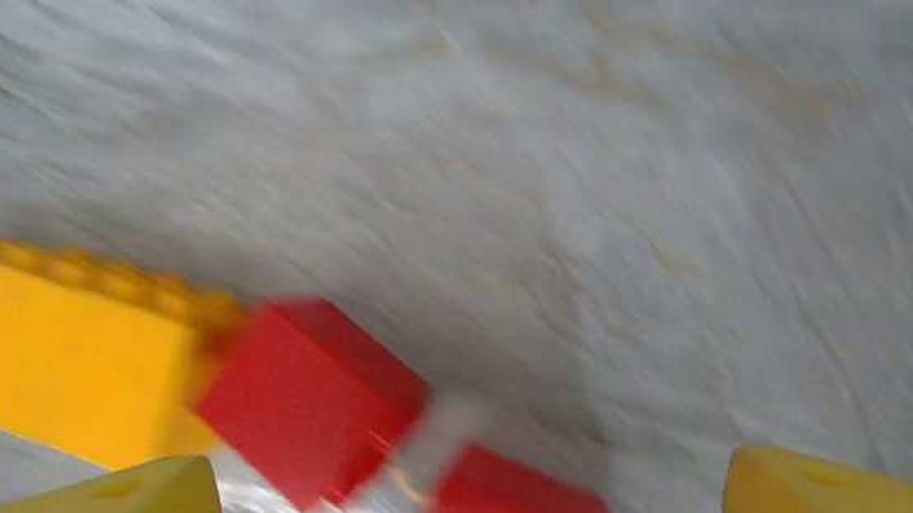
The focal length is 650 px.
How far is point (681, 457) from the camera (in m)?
0.155
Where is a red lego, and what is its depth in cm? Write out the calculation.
Position in the image: (309, 396)
Edges: (234, 339), (382, 462)
Span in the image = sqrt((382 - 234)**2 + (462 - 339)**2) = 192 px
Physical span ~ 4.3 cm
Distance = focal length * physical span / span in the image = 650 * 4.3 / 192 = 14.6 cm
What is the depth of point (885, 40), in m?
0.152
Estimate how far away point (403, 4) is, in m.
0.176
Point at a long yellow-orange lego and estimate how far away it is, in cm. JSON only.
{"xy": [70, 349], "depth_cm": 15.3}
